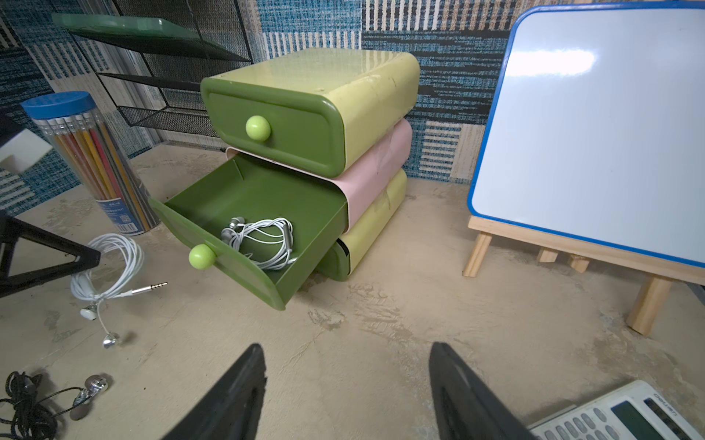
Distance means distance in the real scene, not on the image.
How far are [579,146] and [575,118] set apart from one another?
0.091 ft

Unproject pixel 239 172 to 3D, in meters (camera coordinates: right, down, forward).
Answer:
(-0.163, -0.064, 0.369)

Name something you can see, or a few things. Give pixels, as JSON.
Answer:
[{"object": "white earphones", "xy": [90, 289]}]

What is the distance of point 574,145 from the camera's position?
26.1 cm

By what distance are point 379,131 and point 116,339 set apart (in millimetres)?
389

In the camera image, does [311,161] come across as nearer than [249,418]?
No

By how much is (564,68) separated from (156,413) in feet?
1.707

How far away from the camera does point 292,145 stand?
0.255 metres

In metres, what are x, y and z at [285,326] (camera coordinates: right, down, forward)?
(-0.077, 0.124, 0.305)

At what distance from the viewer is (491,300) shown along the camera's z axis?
1.051 ft

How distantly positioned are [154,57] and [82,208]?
0.382 m

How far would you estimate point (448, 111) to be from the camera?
49.3 centimetres

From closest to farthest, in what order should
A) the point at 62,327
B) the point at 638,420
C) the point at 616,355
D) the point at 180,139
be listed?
the point at 638,420 < the point at 616,355 < the point at 62,327 < the point at 180,139

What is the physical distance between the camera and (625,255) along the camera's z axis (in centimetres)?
25.8

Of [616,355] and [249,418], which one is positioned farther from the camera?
[616,355]

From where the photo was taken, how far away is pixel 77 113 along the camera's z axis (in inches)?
13.03

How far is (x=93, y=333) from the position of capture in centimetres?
30.4

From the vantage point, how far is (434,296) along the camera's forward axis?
328mm
